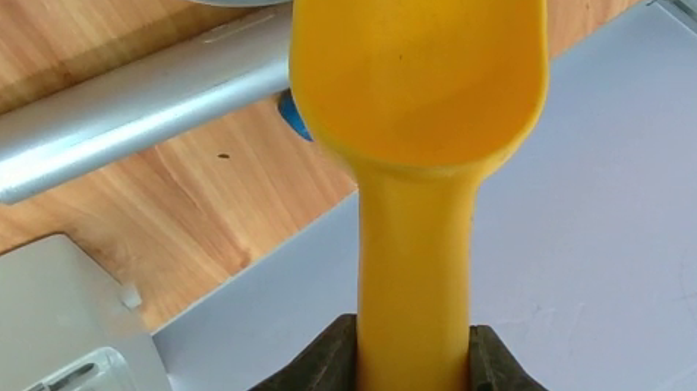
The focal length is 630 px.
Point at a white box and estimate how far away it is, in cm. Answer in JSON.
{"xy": [15, 346], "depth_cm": 27.8}
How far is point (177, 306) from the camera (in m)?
0.416
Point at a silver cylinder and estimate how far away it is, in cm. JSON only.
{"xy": [104, 125], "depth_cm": 24.2}
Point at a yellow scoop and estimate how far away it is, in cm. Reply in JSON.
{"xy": [418, 24], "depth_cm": 13.3}
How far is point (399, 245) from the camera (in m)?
0.123
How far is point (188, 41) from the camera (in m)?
0.256
